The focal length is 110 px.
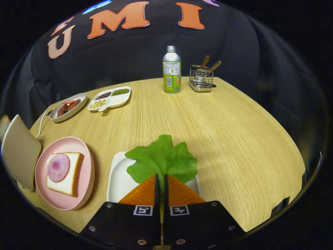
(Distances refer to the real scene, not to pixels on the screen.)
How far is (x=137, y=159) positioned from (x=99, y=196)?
0.106 metres

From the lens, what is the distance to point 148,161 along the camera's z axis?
158mm

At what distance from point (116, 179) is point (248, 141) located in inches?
11.45

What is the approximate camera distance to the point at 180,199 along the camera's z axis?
8.0cm

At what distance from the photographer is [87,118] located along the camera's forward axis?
0.309 meters

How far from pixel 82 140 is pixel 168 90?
34.3cm

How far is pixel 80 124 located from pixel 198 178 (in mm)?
365

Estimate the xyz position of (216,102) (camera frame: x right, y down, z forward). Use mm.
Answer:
(176, -92, 362)

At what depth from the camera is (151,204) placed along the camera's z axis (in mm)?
73

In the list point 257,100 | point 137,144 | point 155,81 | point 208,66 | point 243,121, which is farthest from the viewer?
point 257,100

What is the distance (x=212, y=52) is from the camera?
53.7 centimetres

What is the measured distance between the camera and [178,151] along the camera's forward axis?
0.580 feet

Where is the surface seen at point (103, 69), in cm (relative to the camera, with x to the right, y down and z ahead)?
(-38.5, -39.7, 54.6)

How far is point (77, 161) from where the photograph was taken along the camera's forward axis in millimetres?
159

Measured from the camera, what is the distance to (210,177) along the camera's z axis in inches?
6.25

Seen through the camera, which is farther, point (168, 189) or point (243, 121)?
point (243, 121)

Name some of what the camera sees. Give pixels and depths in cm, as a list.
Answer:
- leafy greens [162,160]: 16.1 cm
- white tray [117,179]: 15.7 cm

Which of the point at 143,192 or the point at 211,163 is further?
the point at 211,163
